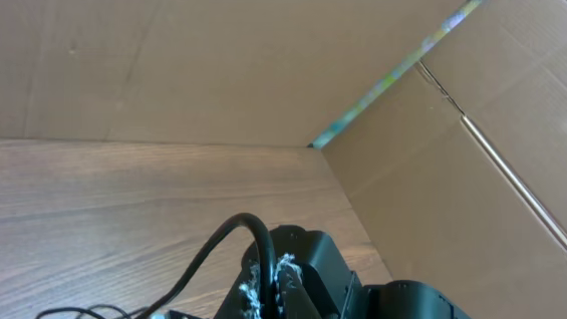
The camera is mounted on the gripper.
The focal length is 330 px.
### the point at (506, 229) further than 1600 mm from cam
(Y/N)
N

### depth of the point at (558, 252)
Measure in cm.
74.3 cm

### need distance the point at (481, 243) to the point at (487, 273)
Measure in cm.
7.6 cm

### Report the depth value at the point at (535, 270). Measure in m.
0.771 m

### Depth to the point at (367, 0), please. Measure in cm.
70.6 cm

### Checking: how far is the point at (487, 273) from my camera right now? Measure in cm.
83.9 cm

